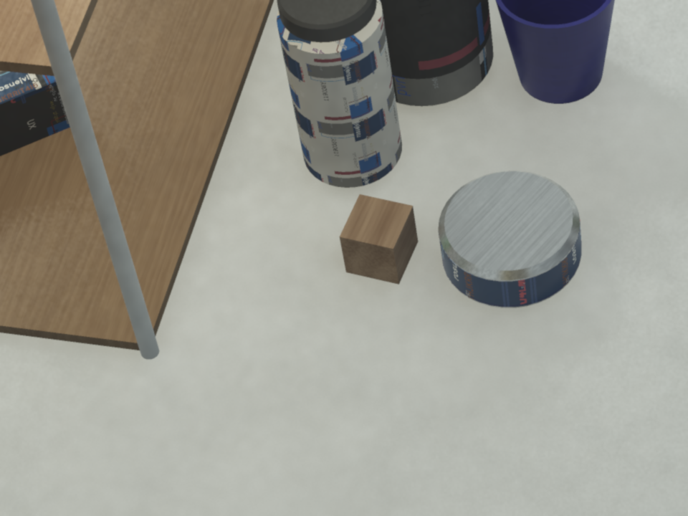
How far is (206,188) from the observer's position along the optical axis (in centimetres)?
149.7

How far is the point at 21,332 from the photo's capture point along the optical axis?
1.44 m

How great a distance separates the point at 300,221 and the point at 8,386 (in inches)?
8.24

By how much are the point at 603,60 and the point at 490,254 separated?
0.585ft

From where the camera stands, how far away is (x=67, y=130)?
1537mm

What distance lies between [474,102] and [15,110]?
0.965ft

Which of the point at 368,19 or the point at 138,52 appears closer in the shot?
the point at 368,19

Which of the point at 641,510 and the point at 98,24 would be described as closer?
the point at 641,510

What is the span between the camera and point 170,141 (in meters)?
1.52

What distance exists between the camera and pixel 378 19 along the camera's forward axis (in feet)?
4.58

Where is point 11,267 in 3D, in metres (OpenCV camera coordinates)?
(-0.207, 0.006, 1.469)

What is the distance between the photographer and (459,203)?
4.669ft

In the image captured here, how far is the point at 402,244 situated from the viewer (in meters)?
1.42

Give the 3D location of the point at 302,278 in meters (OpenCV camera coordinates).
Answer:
(-0.026, 0.013, 1.446)

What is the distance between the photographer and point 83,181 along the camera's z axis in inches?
59.32

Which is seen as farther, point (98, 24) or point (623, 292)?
point (98, 24)

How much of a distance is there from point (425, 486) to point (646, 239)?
0.22 meters

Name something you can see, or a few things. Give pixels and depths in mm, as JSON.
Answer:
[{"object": "cube", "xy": [379, 239], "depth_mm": 1413}]
